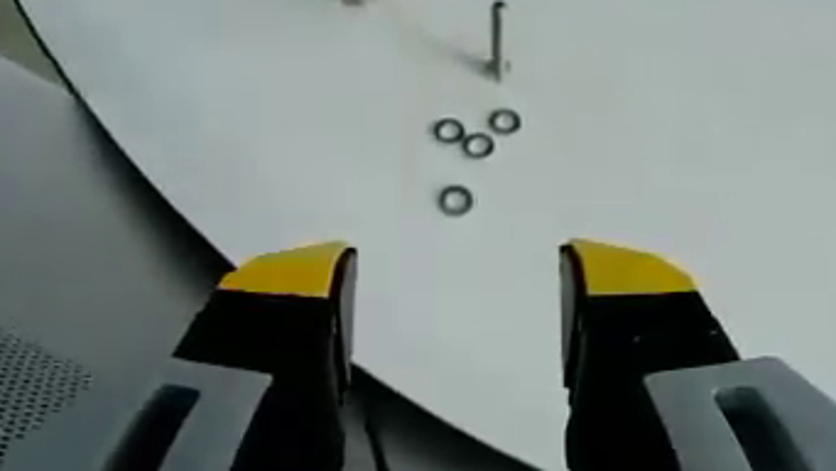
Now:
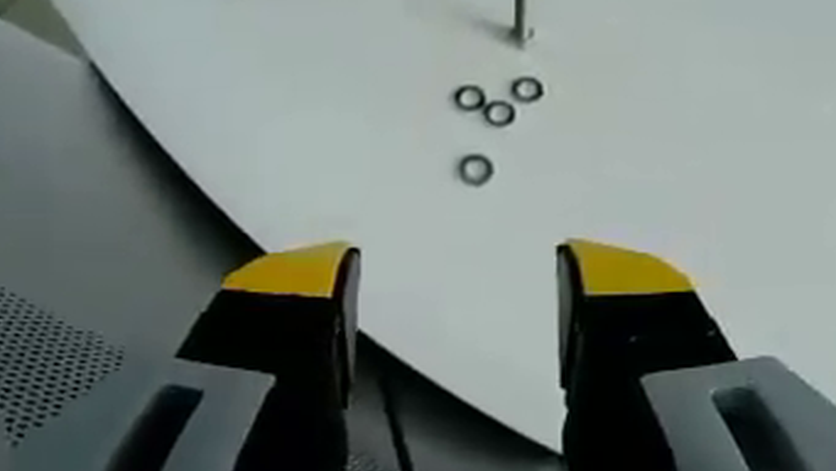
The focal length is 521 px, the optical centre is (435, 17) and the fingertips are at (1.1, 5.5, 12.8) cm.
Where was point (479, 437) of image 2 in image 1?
[462, 458]
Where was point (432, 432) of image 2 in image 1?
[415, 454]
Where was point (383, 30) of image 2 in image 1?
[362, 65]
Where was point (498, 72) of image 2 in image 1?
[477, 104]
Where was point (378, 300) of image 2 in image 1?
[363, 326]
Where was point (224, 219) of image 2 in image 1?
[207, 247]
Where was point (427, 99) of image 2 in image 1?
[407, 132]
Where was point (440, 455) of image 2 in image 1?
out of view
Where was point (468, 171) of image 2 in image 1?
[448, 201]
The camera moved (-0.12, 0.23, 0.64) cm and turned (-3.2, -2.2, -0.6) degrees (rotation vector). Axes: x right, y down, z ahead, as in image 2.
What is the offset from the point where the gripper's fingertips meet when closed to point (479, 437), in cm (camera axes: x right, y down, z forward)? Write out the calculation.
Same point in image 1: (462, 458)
Lens distortion: too large to triangulate
Depth ≈ 17.1 cm
Right of the camera ≈ 1.9 cm
Down from the camera ≈ 18.3 cm
Offset = (right, down, depth) - fingertips = (1.9, 18.3, 17.1) - (1.1, 5.5, 12.8) = (0.8, 12.8, 4.3) cm
Is that point where the fingertips would close? no
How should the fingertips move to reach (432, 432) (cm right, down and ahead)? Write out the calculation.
Same point in image 1: (415, 454)
Lens distortion: too large to triangulate
Depth ≈ 17.4 cm
Right of the camera ≈ -0.1 cm
Down from the camera ≈ 18.2 cm
Offset = (right, down, depth) - fingertips = (-0.1, 18.2, 17.4) - (1.1, 5.5, 12.8) = (-1.2, 12.7, 4.6) cm
Is that point where the fingertips would close? no
